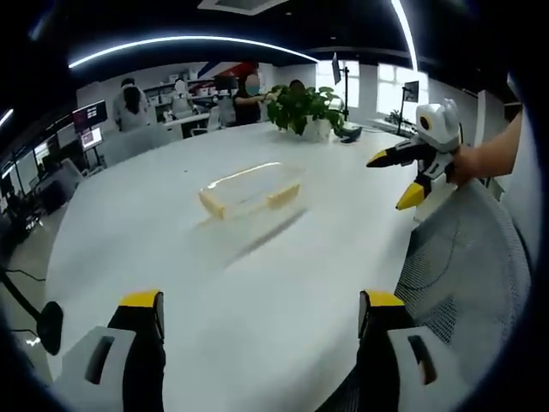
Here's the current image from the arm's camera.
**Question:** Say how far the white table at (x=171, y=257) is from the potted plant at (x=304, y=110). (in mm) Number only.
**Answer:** 762

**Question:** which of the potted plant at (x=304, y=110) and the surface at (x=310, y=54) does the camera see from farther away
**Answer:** surface at (x=310, y=54)

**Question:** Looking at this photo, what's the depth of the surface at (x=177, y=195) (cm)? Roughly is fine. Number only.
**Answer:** 40

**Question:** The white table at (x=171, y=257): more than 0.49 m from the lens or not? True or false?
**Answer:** False.

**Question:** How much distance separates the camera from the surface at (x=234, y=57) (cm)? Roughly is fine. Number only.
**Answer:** 394

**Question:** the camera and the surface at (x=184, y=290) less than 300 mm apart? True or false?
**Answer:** True.

